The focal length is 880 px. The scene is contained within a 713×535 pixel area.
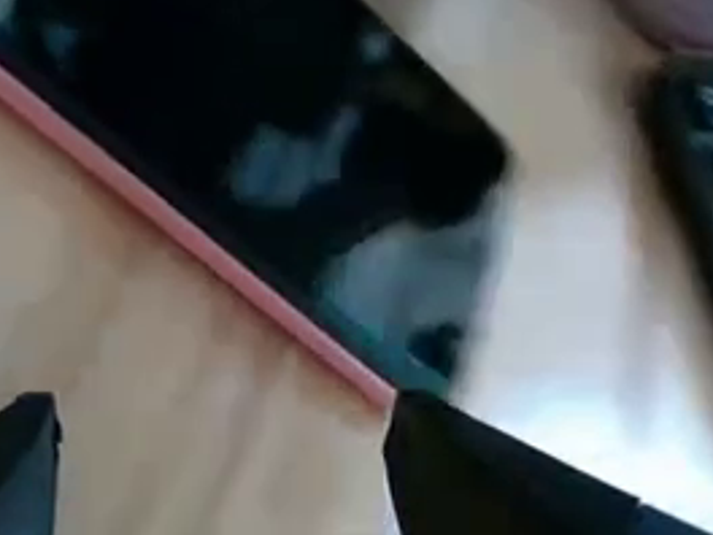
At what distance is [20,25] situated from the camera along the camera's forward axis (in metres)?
0.116

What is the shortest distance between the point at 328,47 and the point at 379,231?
0.116ft

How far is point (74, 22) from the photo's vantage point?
123mm

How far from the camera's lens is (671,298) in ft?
0.726

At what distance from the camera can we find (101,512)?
10.5 centimetres

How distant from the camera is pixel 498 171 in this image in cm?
19.1

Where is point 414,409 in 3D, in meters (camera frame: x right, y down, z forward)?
(0.006, 0.016, 0.104)

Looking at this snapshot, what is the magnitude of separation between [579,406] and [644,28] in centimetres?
12.5

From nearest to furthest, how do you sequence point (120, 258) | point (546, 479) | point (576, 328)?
point (546, 479) → point (120, 258) → point (576, 328)

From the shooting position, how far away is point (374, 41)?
0.570 ft

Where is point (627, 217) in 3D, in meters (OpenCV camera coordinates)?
(0.060, -0.011, 0.221)

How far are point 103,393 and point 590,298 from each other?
0.389ft

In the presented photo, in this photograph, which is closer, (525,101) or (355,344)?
(355,344)

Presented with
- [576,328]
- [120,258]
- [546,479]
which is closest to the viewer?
[546,479]

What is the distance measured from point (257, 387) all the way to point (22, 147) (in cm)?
4.8

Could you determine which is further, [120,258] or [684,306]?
[684,306]

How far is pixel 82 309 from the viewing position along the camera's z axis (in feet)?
0.372

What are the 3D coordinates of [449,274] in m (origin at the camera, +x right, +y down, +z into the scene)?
(0.016, 0.001, 0.166)

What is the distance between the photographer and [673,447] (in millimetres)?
201

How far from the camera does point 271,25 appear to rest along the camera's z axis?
15.5cm

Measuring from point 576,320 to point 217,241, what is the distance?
0.300 feet

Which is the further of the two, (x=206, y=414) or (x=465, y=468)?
(x=206, y=414)

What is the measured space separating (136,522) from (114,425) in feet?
0.041
